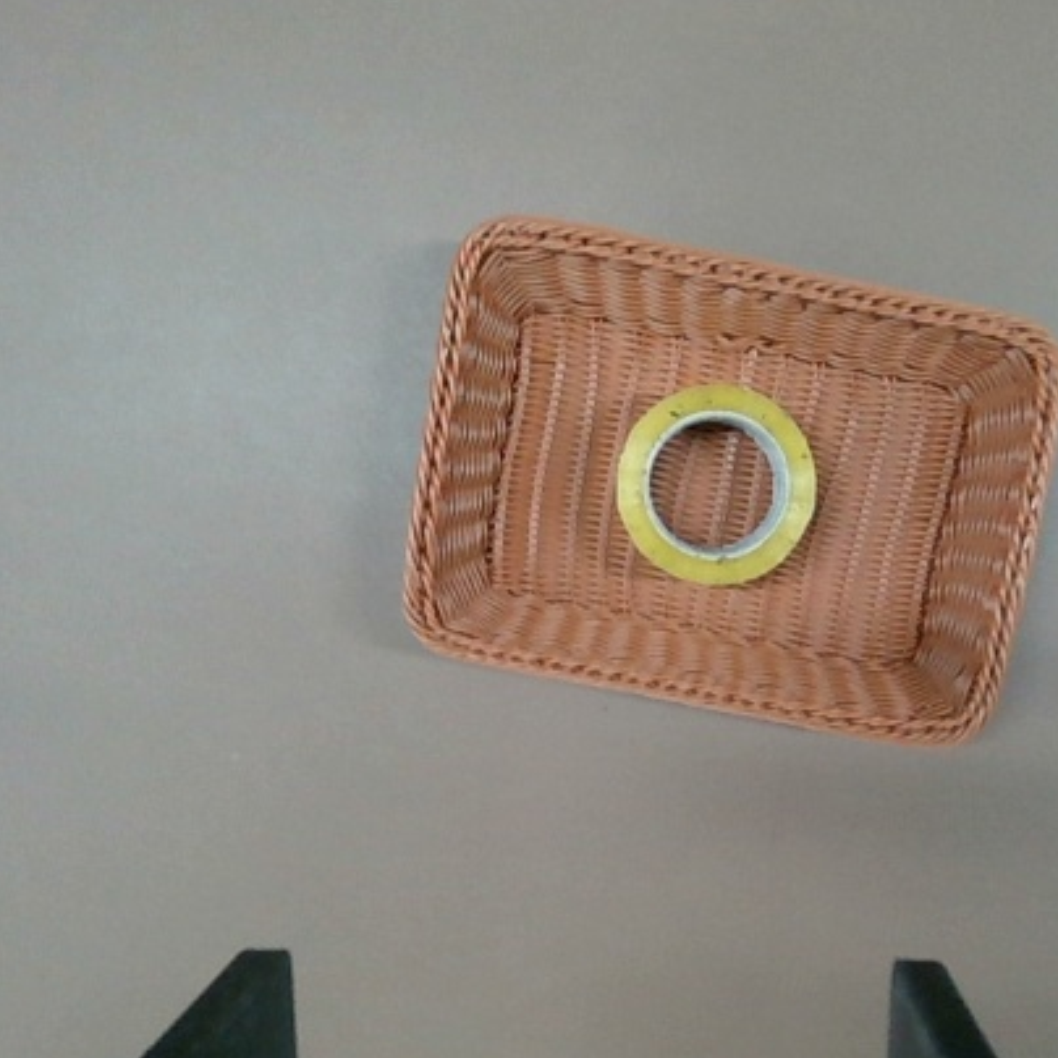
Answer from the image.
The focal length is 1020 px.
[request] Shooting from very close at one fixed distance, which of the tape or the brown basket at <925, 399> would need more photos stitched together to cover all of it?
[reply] The brown basket.
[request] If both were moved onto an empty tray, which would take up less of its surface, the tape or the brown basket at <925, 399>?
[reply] The tape.
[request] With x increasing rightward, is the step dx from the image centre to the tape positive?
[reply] Yes.
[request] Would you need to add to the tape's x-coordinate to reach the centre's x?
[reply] No.
